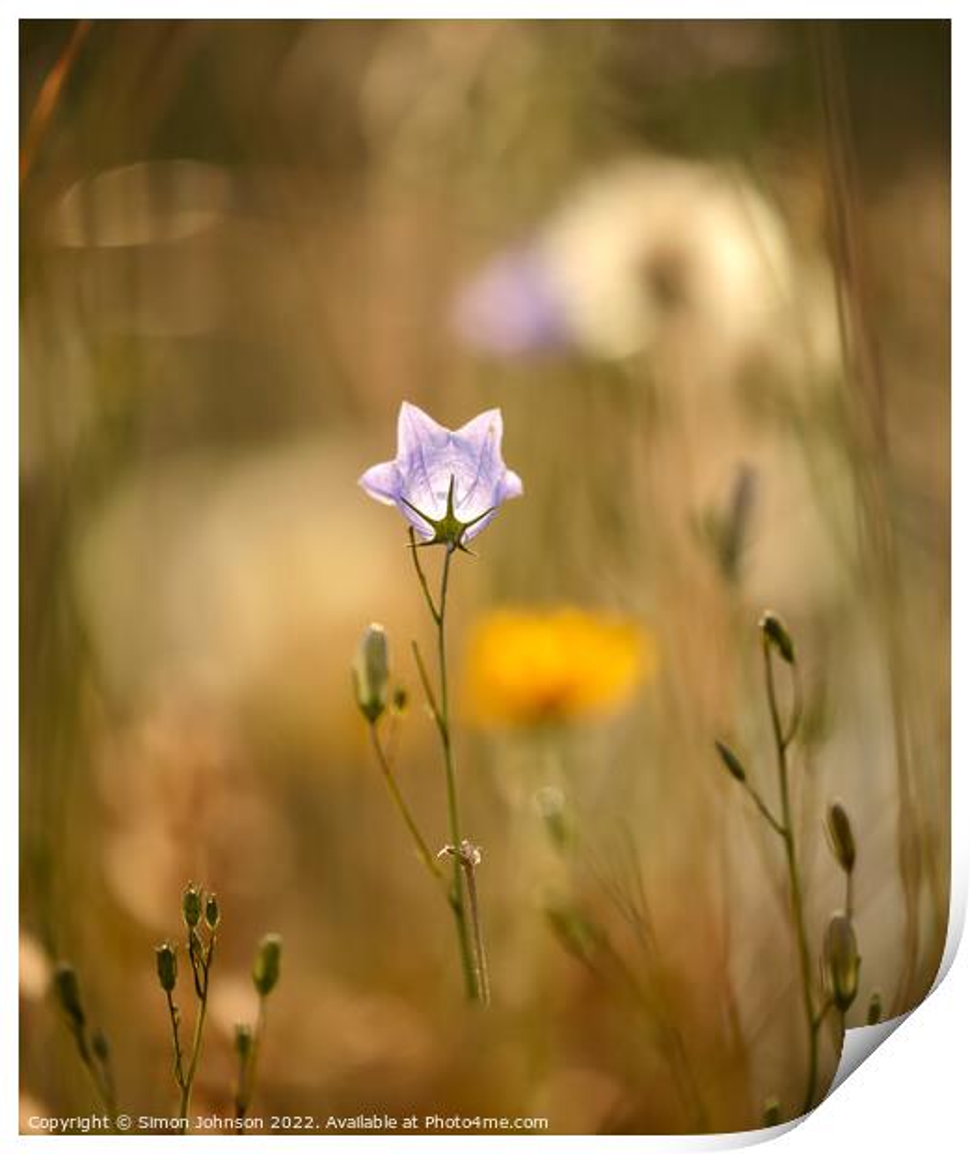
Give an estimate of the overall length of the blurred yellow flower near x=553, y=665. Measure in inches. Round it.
1 inch

